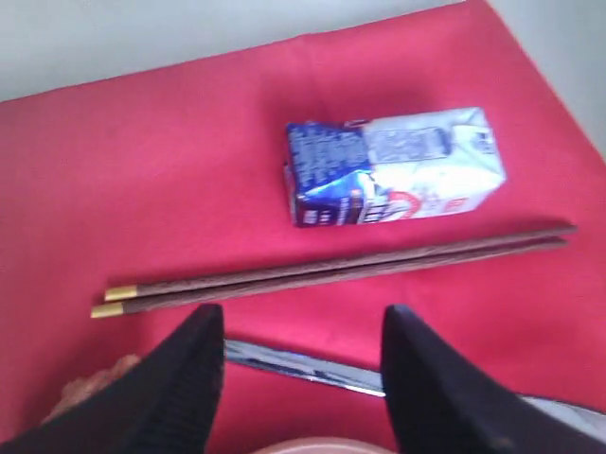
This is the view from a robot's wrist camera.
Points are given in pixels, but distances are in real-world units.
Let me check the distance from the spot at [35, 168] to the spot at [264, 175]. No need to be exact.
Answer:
13 centimetres
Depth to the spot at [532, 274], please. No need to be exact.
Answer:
25 centimetres
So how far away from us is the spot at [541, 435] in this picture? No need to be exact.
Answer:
7 centimetres
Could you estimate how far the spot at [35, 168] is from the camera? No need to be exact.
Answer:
26 centimetres
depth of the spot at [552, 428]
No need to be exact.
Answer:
7 centimetres
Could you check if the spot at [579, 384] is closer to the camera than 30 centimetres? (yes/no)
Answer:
Yes
